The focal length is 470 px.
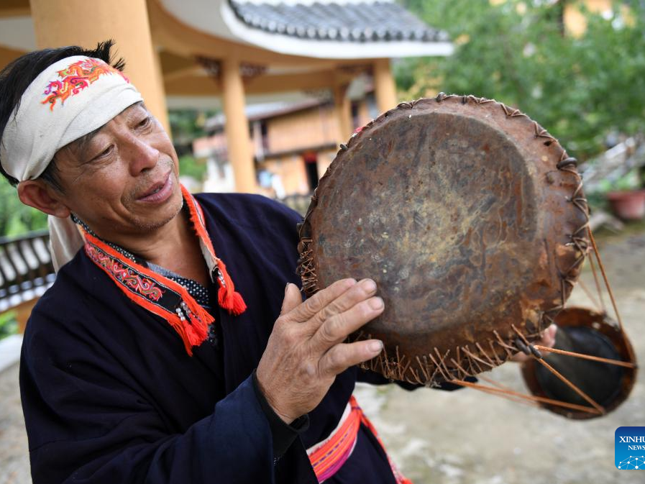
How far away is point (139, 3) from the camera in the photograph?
1.99 m

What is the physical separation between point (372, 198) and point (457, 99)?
30 cm

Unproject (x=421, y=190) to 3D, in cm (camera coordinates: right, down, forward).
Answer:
(23, -12, 111)

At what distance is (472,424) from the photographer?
3437 mm

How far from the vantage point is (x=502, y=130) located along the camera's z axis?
1.04 metres

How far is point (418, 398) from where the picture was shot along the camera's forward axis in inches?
153

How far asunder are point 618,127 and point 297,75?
6.26 m

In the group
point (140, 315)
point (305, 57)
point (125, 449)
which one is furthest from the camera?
point (305, 57)

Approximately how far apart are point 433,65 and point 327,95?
8.41 feet

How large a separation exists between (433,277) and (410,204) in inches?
7.2

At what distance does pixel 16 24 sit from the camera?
14.4ft

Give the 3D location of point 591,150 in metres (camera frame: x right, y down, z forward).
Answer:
(5.46, -1.85, 9.74)

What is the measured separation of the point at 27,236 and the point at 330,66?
5495 mm

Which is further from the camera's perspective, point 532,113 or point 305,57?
point 532,113

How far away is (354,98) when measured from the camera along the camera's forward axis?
11.8 meters

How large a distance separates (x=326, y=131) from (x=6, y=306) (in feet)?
61.6

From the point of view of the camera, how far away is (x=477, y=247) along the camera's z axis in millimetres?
1019

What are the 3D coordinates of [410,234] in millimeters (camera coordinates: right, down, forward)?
(202, -18, 1093)

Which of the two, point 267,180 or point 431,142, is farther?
point 267,180

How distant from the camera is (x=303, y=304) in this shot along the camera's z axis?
96cm

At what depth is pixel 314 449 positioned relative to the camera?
1294 millimetres

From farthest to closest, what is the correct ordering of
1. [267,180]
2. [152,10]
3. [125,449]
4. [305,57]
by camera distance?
[267,180]
[305,57]
[152,10]
[125,449]

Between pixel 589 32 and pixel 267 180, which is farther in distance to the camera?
pixel 267 180
